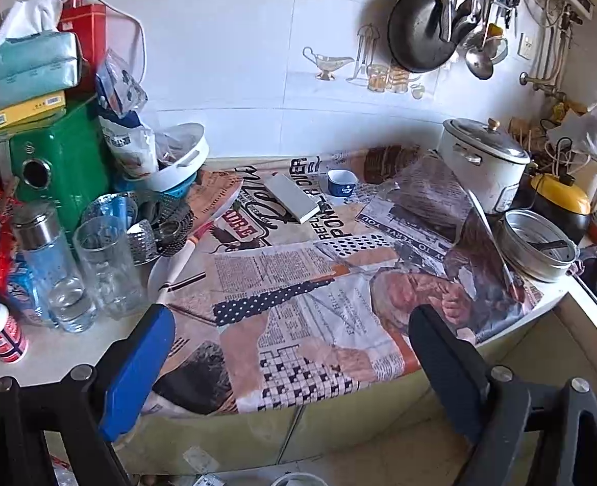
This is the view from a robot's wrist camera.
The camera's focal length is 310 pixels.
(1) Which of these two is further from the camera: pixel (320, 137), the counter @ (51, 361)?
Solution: Pixel (320, 137)
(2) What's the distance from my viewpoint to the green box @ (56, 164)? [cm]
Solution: 32.8 centimeters
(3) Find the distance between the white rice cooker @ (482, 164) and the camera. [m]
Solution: 0.610 meters
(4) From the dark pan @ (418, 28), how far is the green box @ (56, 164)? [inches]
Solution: 30.0 inches
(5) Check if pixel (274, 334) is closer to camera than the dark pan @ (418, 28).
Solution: Yes
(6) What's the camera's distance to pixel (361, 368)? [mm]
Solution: 386 millimeters
